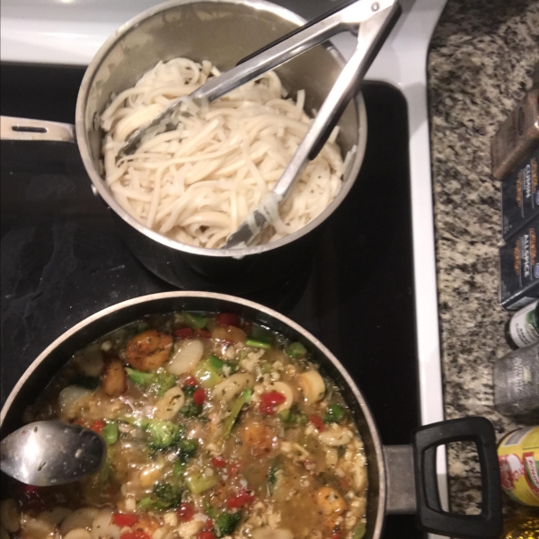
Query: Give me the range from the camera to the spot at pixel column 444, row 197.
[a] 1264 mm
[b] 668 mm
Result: [b] 668 mm
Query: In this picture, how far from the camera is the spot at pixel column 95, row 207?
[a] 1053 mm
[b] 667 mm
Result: [b] 667 mm
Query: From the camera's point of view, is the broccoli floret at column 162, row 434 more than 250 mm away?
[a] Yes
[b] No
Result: [a] Yes
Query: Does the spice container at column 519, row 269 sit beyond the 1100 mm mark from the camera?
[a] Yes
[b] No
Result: [b] No
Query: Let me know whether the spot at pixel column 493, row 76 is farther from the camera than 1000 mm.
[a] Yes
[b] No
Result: [b] No
